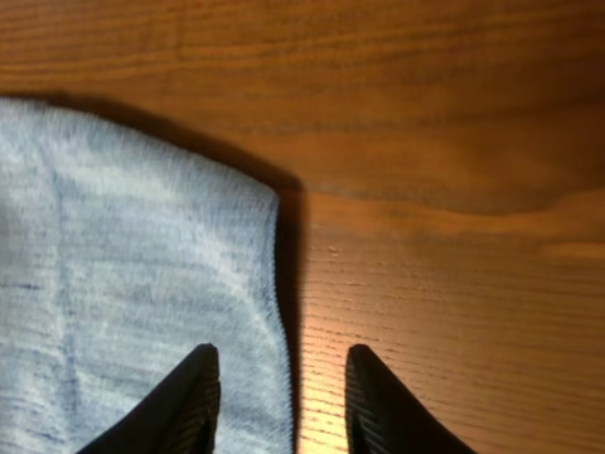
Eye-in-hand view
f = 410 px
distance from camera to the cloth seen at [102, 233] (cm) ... 23.5
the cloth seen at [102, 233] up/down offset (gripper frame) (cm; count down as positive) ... 3.1
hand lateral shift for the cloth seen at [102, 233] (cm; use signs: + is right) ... -10.3
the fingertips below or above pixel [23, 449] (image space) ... above
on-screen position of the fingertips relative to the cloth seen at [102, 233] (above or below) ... below
